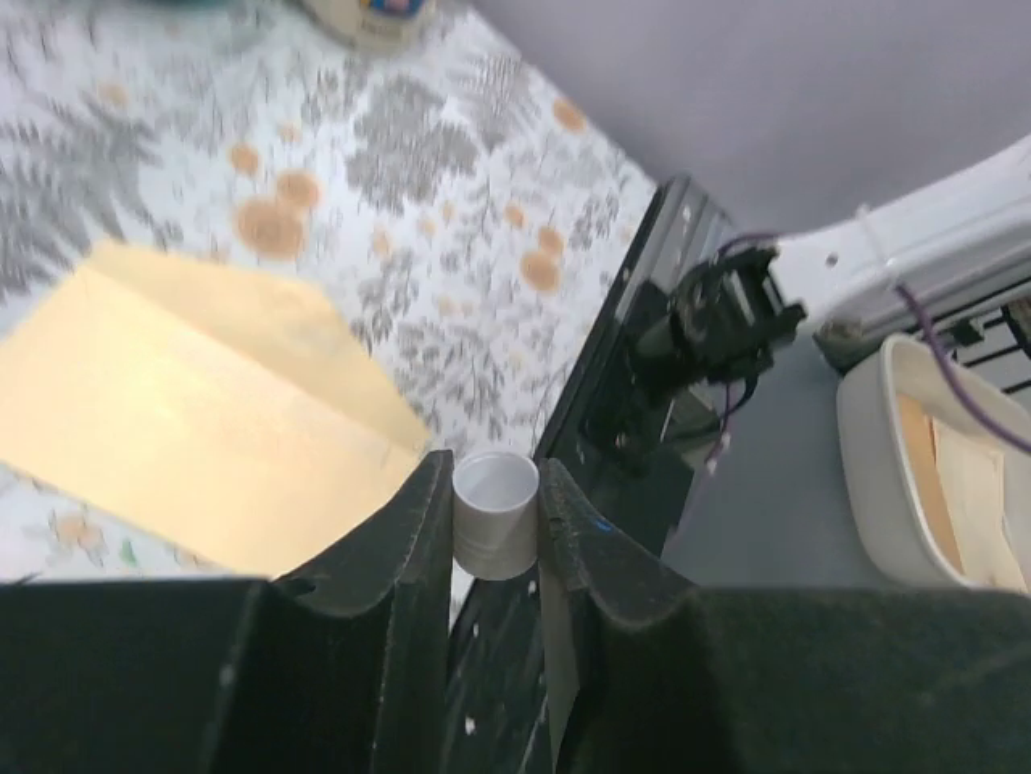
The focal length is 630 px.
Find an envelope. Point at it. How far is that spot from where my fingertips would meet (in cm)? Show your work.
Where the fingertips would meet: at (497, 469), depth ~ 14.9 cm
Envelope: at (198, 399), depth ~ 34.7 cm
Forward = object depth - fingertip depth = 34.7 - 14.9 = 19.8 cm
Right of the fingertips ~ -16.6 cm
Down from the fingertips ~ -1.5 cm
Distance = sqrt(forward**2 + right**2 + down**2) = sqrt(19.8**2 + (-16.6)**2 + (-1.5)**2) = 25.9 cm
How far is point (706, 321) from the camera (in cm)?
44.9
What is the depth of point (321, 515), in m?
0.360
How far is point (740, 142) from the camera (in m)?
0.668
